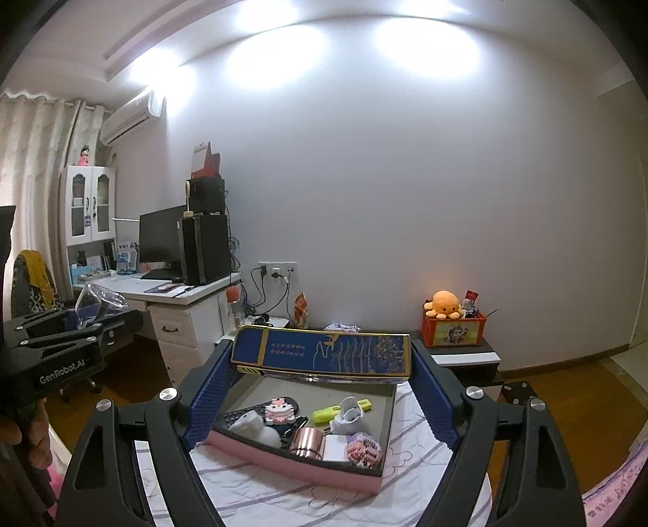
Question: If you measured straight from the spot at pixel (359,264) to the spot at pixel (488,294) with a ruler, what would you get?
Answer: About 0.81 meters, straight-line.

Question: Which of the spot at pixel (359,264) or the spot at pixel (269,457) is the shorter distance from the camera?
Answer: That's the spot at pixel (269,457).

Question: Need to know the nearer one: the spot at pixel (312,474) or the spot at pixel (186,83).
Answer: It looks like the spot at pixel (312,474) is nearer.

Question: What distance is there between the spot at pixel (113,216) and the spot at pixel (312,474)?
Answer: Roughly 2.52 meters in a straight line.

Question: The spot at pixel (488,294) — depth?
Answer: 1.23 meters, roughly.

Question: The spot at pixel (263,288) — depth?
Answer: Maybe 1.49 meters.

